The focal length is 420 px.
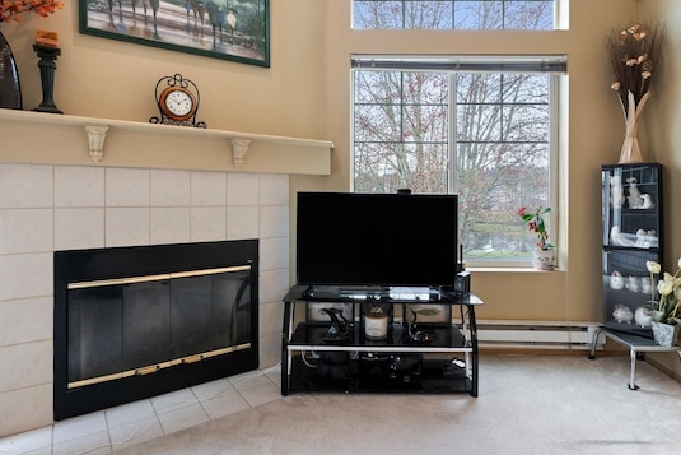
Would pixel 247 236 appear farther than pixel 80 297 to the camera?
Yes

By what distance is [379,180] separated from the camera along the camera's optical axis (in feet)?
10.0

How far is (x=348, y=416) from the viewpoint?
2.18 meters

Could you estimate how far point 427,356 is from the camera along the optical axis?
2881 millimetres

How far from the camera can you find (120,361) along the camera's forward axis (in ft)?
7.68

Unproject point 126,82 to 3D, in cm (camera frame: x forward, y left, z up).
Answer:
(229, 117, 80)

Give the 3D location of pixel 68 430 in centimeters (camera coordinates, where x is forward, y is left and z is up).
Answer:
(210, 131, -97)

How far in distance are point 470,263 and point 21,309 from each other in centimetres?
269

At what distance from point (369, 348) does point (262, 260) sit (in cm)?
91

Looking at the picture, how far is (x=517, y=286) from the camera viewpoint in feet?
9.45

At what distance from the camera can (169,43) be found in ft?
7.84

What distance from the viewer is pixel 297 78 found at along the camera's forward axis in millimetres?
2803

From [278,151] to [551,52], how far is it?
200cm

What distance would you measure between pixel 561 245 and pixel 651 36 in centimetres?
147

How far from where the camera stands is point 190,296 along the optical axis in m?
2.55

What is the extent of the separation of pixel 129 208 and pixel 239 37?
124 centimetres

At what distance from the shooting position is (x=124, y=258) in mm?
2315

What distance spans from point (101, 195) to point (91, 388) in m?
1.01

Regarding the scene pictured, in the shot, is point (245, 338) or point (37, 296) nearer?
point (37, 296)

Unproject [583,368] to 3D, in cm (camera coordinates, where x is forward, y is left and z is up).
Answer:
(268, -159, -92)

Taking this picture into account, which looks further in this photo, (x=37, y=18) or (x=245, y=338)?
(x=245, y=338)
